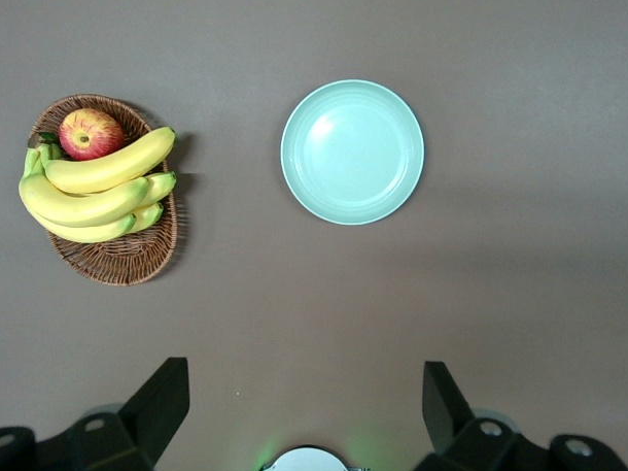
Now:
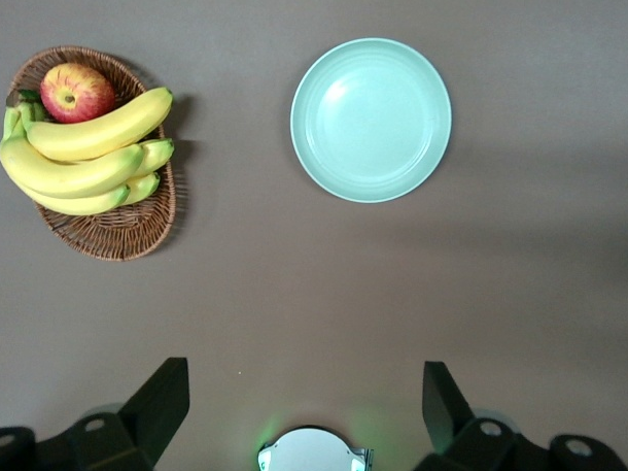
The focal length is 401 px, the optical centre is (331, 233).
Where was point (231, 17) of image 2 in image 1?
[226, 65]
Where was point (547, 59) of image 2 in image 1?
[505, 93]
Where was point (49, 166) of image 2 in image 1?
[64, 198]
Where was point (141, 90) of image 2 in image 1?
[147, 129]
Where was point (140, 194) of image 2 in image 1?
[145, 222]
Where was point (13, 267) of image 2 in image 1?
[24, 296]
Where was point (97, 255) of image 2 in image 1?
[104, 280]
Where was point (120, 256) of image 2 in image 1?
[126, 281]
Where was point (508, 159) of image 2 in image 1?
[478, 181]
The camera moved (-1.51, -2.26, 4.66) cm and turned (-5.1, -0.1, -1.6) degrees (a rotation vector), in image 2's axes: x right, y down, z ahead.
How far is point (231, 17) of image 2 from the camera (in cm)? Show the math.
In image 1: (226, 65)
Lens distortion: small
Corrected for the turn = (226, 65) rotated by (5.1, 0.1, 1.6) degrees = (228, 18)
Parallax in x = 228 − 231 = -3 px, too small to triangulate
Estimated depth ≈ 48.6 cm
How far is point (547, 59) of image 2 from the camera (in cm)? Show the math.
In image 1: (505, 93)
Lens distortion: small
Corrected for the turn = (505, 93) rotated by (5.1, 0.1, 1.6) degrees = (517, 57)
Parallax in x = 517 − 547 = -30 px
Pixels from centre = 517 − 331 = 186 px
Depth = (focal length × move right − pixels from centre × move ahead) ÷ parallax = (401 × (-1.51) − 186 × 4.66) ÷ (-30) = (-605.51 − 866.76) ÷ (-30) = -1472.27 ÷ (-30) = 49.1 cm
